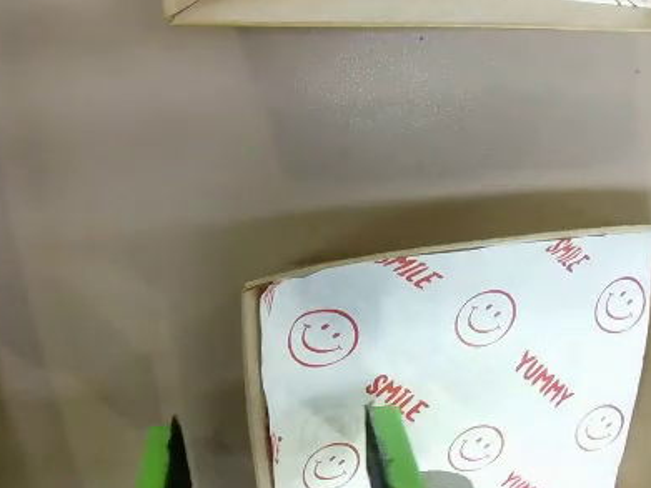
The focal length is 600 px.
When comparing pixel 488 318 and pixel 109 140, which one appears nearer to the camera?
pixel 109 140

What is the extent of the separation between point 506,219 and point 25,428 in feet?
0.496

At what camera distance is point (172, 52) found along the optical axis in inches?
5.31

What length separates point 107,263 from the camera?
14.7cm

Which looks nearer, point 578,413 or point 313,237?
point 313,237

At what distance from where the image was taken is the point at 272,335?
0.493ft

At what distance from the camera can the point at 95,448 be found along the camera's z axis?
6.43 inches

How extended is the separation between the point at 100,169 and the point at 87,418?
7.3cm

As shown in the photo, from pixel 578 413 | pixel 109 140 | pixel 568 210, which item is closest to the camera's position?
pixel 109 140

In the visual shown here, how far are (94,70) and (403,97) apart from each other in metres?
0.076

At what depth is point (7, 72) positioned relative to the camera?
0.130 m

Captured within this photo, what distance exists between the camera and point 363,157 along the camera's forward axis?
148 millimetres

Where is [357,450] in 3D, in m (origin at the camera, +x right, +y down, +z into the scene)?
(0.010, 0.061, 0.171)

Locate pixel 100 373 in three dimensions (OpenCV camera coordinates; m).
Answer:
(-0.062, 0.036, 0.156)

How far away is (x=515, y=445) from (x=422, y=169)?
0.317 feet

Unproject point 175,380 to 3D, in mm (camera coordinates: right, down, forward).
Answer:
(-41, 38, 160)

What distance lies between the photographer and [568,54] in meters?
0.147

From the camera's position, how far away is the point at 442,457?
178mm

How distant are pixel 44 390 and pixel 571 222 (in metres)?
0.157

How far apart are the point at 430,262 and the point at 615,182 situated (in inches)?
2.39

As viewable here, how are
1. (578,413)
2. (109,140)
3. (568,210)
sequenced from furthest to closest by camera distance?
1. (578,413)
2. (568,210)
3. (109,140)

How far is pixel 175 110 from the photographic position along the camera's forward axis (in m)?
0.139

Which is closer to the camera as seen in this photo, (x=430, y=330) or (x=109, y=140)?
(x=109, y=140)
